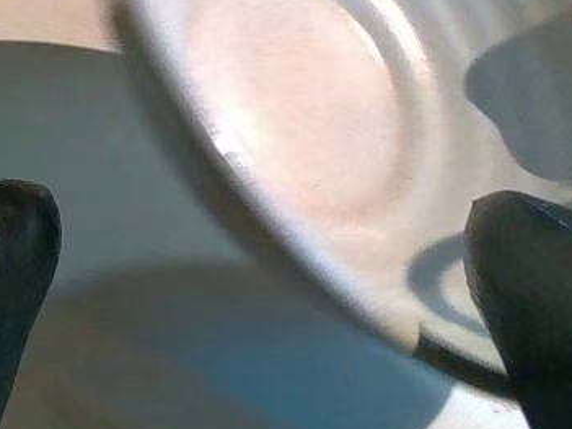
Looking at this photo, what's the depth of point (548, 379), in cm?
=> 8.7 cm.
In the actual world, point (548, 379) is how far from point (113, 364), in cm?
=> 11.3 cm.
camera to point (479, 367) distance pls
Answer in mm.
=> 102 mm.
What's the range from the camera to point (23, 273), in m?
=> 0.085 m.
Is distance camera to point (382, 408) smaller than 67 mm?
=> No.
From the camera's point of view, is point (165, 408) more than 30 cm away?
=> No.
